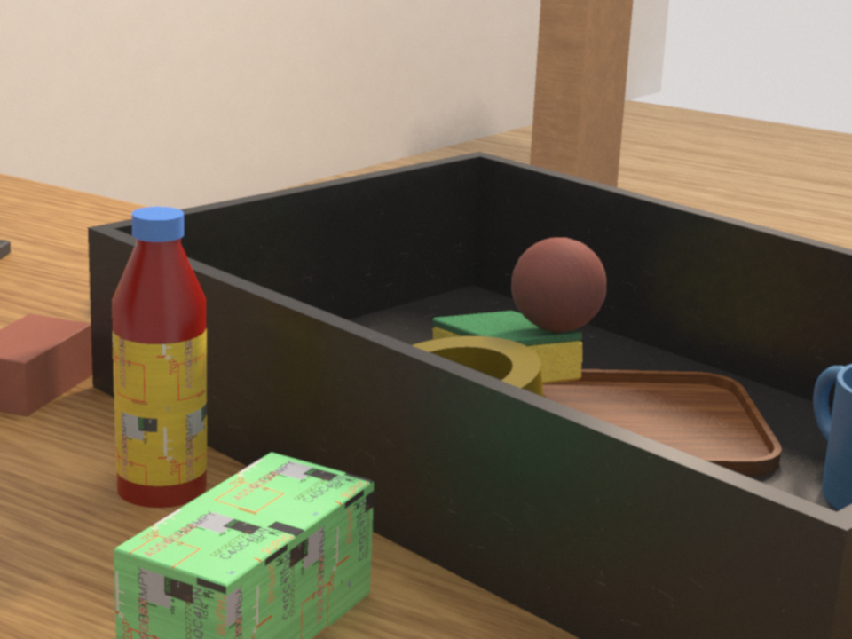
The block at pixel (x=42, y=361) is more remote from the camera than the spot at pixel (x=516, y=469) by 24.4 centimeters.
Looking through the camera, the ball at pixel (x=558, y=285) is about 106.3 centimeters away.
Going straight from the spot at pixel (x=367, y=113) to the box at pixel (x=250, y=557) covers 403.0 centimeters.
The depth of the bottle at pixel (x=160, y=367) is 91.5 centimeters.
